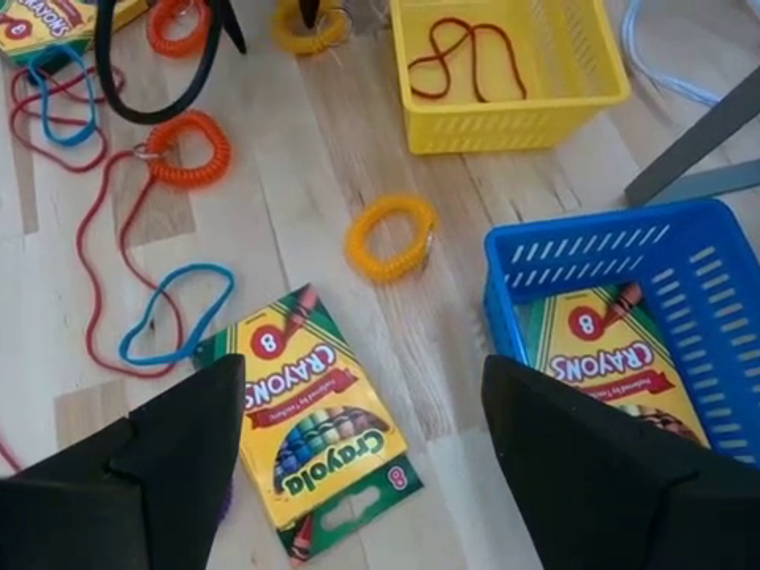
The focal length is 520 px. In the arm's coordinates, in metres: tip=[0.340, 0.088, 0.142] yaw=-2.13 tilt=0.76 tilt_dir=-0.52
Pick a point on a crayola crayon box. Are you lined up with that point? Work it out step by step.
Crayola crayon box: at (323, 445)
Where the gripper would land if it went straight down: (349, 445)
Offset right in the picture ≈ -0.013 m
Offset up in the picture ≈ -0.001 m
Picture right, in the arm's axes = (cos(yaw), sin(yaw)) = (cos(-2.13), sin(-2.13)) = (-0.531, -0.848)
Picture up, in the arm's axes = (-sin(yaw), cos(yaw)) = (0.848, -0.531)
Move = offset right × picture right + offset up × picture up = -0.013 × (-0.531, -0.848) + (-0.001) × (0.848, -0.531) = (0.006, 0.012) m
Target = tip + move = (0.340, 0.088) + (0.006, 0.012) = (0.346, 0.100) m
Distance to move = √(0.006² + 0.012²) = 0.013 m
Lined up (within 0.02 m)? 0.013 < 0.02, so yes
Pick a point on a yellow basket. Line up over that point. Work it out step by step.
Yellow basket: at (556, 29)
Where the gripper would land if it went straight down: (349, 445)
Offset right in the picture ≈ 0.133 m
Offset up in the picture ≈ 0.245 m
Picture right, in the arm's axes = (cos(yaw), sin(yaw)) = (cos(-2.13), sin(-2.13)) = (-0.531, -0.848)
Picture up, in the arm's axes = (-sin(yaw), cos(yaw)) = (0.848, -0.531)
Move = offset right × picture right + offset up × picture up = 0.133 × (-0.531, -0.848) + 0.245 × (0.848, -0.531) = (0.137, -0.243) m
Target = tip + move = (0.340, 0.088) + (0.137, -0.243) = (0.477, -0.155) m
Distance to move = √(0.137² + (-0.243)²) = 0.279 m
Already lined up (within 0.02 m)? 0.279 ≥ 0.02, so no
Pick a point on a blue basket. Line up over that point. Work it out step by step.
Blue basket: at (672, 246)
Where the gripper would land if it went straight down: (349, 445)
Offset right in the picture ≈ 0.157 m
Offset up in the picture ≈ 0.089 m
Picture right, in the arm's axes = (cos(yaw), sin(yaw)) = (cos(-2.13), sin(-2.13)) = (-0.531, -0.848)
Picture up, in the arm's axes = (-sin(yaw), cos(yaw)) = (0.848, -0.531)
Move = offset right × picture right + offset up × picture up = 0.157 × (-0.531, -0.848) + 0.089 × (0.848, -0.531) = (-0.008, -0.180) m
Target = tip + move = (0.340, 0.088) + (-0.008, -0.180) = (0.332, -0.092) m
Distance to move = √((-0.008)² + (-0.180)²) = 0.180 m
Already lined up (within 0.02 m)? 0.180 ≥ 0.02, so no
